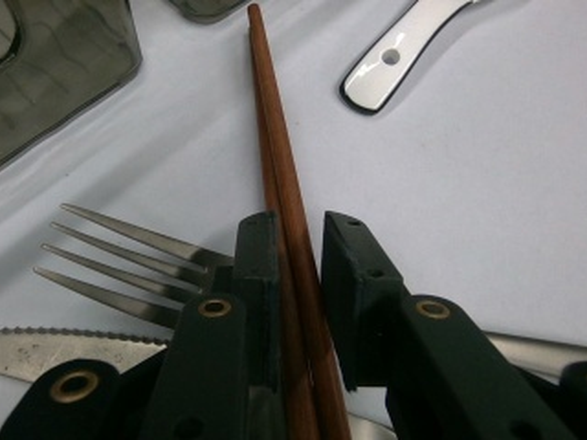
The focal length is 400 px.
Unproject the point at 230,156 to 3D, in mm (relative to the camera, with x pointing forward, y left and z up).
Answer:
(130, 21, 21)

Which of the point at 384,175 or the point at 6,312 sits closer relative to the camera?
the point at 6,312

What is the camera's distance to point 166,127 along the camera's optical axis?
0.13m

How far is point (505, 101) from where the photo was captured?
0.517 ft

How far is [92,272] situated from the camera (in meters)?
0.11

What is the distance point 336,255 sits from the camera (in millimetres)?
86

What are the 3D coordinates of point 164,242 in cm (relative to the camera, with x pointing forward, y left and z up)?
(11.5, 3.8, -0.7)

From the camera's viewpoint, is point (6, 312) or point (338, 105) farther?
point (338, 105)

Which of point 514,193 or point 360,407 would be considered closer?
point 360,407

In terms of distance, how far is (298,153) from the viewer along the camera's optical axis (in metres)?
0.14

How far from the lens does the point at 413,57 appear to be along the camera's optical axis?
0.469 ft

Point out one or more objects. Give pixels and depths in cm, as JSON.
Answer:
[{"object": "fork", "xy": [132, 275], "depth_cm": 10.9}, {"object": "knife", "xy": [32, 351], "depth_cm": 9.8}, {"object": "white desk", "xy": [520, 228], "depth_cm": 13.7}]

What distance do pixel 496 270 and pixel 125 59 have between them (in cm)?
13.8

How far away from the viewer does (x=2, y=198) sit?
113 millimetres

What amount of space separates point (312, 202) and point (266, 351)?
63mm

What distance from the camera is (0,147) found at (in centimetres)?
11.0

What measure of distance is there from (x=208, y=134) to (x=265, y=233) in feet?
0.20

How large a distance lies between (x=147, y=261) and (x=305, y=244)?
0.05 meters
